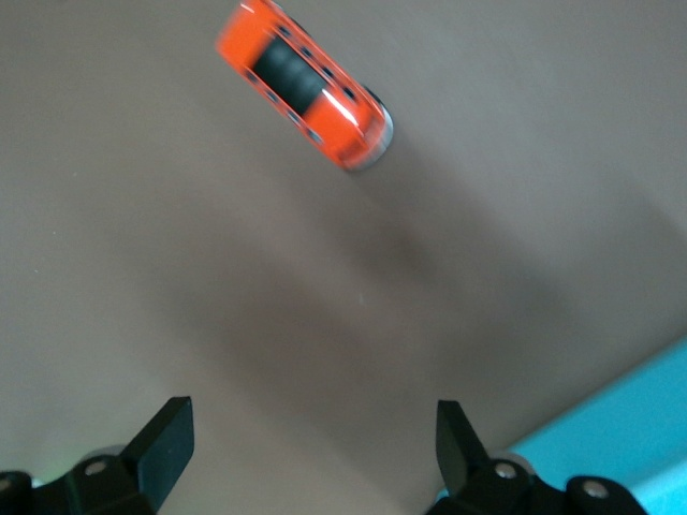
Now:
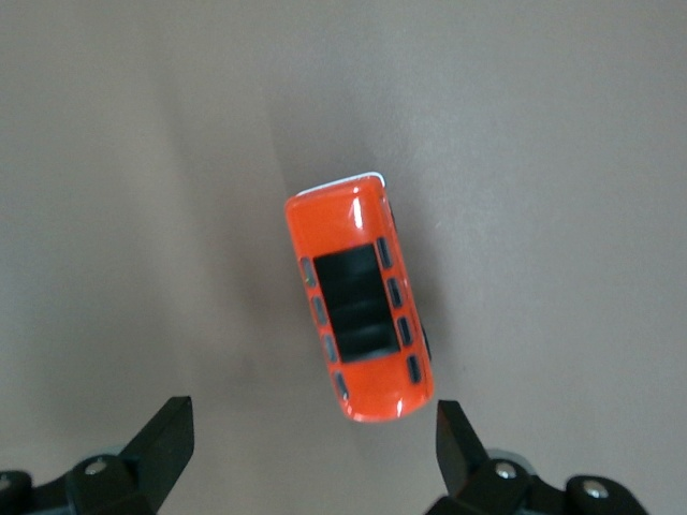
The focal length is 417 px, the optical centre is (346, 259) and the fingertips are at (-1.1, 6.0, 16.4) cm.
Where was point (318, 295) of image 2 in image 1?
[265, 88]
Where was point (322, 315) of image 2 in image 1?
[275, 98]
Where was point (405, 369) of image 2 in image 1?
[339, 93]
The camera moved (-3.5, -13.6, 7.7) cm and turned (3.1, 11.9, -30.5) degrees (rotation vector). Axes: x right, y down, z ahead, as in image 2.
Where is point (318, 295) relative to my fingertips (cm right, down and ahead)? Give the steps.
Match in image 1: (265, 88)
Lens distortion: small
With the camera's turn undone = (265, 88) rotated by (-3.1, -11.9, 30.5) degrees = (274, 67)
Disparity in y = 67 − 295 = -228 px
Pixels from centre = 67 − 259 = -192 px
Depth = (focal length × move down − pixels from centre × move ahead) ÷ disparity = (417 × (-13.6) − (-192) × 7.7) ÷ (-228) = (-5671.2 − (-1478.4)) ÷ (-228) = -4192.8 ÷ (-228) = 18.4 cm
Right of the camera = (x − centre x) × depth ÷ focal length = (318 − 346) × 18.4 ÷ 417 = -1.2 cm
Down from the camera = (y − centre y) × depth ÷ focal length = (295 − 259) × 18.4 ÷ 417 = 1.6 cm
Offset = (right, down, depth) − fingertips = (-1.2, 1.6, 18.4) − (-1.1, 6.0, 16.4) = (-0.1, -4.4, 2.0) cm
Between the fingers? no
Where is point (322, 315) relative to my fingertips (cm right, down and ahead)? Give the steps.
Match in image 1: (275, 98)
Lens distortion: small
With the camera's turn undone = (275, 98) rotated by (-3.1, -11.9, 30.5) degrees = (278, 81)
Disparity in y = 81 − 315 = -234 px
Pixels from centre = 81 − 259 = -178 px
Depth = (focal length × move down − pixels from centre × move ahead) ÷ disparity = (417 × (-13.6) − (-178) × 7.7) ÷ (-234) = (-5671.2 − (-1370.6)) ÷ (-234) = -4300.6 ÷ (-234) = 18.4 cm
Right of the camera = (x − centre x) × depth ÷ focal length = (322 − 346) × 18.4 ÷ 417 = -1.1 cm
Down from the camera = (y − centre y) × depth ÷ focal length = (315 − 259) × 18.4 ÷ 417 = 2.5 cm
Offset = (right, down, depth) − fingertips = (-1.1, 2.5, 18.4) − (-1.1, 6.0, 16.4) = (0.0, -3.5, 2.0) cm
Between the fingers? no
